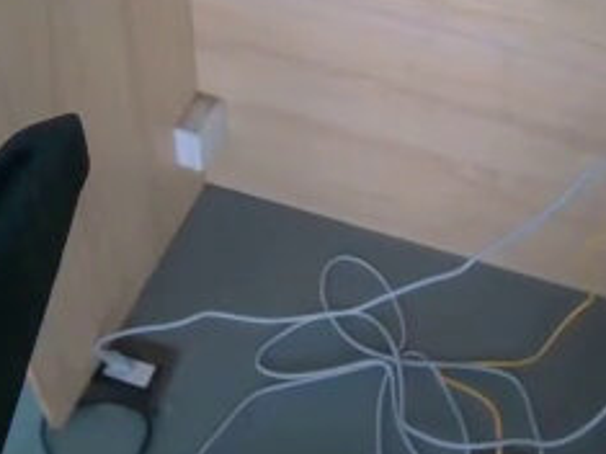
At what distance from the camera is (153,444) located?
3.649 ft

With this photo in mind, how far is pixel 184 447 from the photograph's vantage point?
3.640ft

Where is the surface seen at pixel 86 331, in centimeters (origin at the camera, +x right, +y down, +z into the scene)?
(-27.9, 13.5, 111.7)

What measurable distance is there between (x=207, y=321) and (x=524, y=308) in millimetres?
454

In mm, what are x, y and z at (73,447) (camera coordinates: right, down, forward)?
(-292, 281, 1113)

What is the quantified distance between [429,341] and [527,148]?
30.7cm

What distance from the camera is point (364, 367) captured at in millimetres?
1165

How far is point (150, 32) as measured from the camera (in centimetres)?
99.6

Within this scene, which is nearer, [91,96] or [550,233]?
[91,96]

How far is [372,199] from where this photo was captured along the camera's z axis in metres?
1.229

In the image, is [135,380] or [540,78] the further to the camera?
[135,380]

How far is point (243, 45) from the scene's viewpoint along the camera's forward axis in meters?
1.081

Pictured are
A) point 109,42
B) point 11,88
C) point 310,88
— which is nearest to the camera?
point 11,88

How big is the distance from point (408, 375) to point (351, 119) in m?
0.355

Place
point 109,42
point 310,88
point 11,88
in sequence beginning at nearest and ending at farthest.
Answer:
point 11,88, point 109,42, point 310,88

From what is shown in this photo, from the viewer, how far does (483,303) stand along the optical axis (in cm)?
121.4

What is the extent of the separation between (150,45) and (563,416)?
0.720 m

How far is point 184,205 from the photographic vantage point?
126.7 centimetres

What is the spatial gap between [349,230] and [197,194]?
0.237m

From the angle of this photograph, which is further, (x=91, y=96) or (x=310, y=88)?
(x=310, y=88)

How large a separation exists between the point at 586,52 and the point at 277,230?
54.1cm

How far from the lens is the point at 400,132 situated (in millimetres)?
1111

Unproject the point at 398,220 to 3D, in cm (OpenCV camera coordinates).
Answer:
(14.1, -0.8, 124.6)
